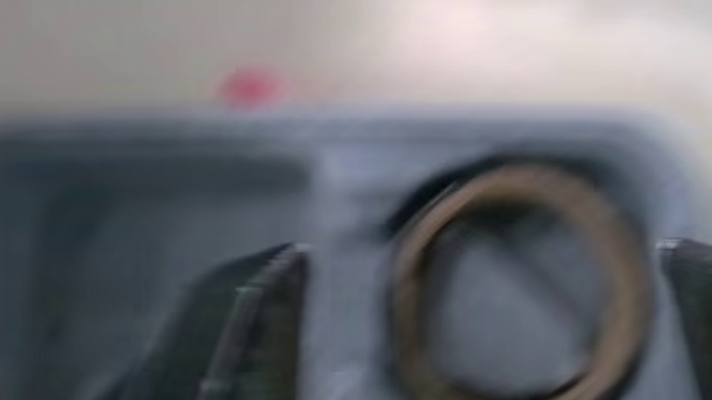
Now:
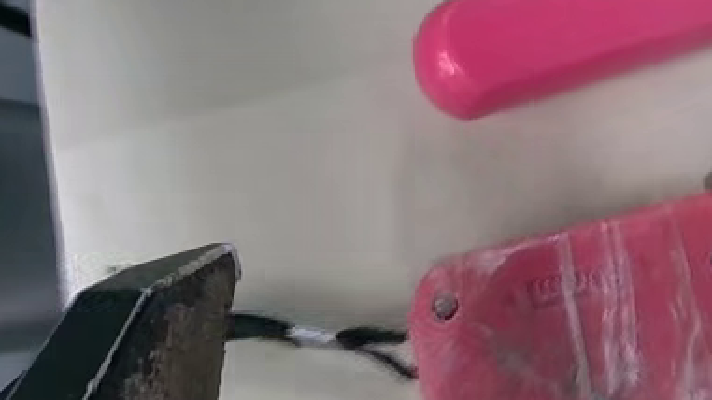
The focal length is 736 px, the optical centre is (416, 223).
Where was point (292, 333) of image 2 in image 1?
out of view
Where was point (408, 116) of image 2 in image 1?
out of view
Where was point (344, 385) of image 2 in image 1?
out of view
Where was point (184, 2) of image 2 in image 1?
out of view
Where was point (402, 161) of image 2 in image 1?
out of view
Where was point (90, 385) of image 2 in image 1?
on the gripper
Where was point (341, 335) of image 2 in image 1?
out of view
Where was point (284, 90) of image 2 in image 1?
out of view
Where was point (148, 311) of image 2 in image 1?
on the gripper
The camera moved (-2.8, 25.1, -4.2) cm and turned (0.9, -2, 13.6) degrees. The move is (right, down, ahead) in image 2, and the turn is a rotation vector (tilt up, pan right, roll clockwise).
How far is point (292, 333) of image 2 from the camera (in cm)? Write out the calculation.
In image 1: out of view, so can't triangulate
Estimated depth ~ 13.7 cm
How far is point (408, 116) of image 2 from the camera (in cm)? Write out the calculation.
In image 1: out of view, so can't triangulate
Estimated depth ~ 14.5 cm
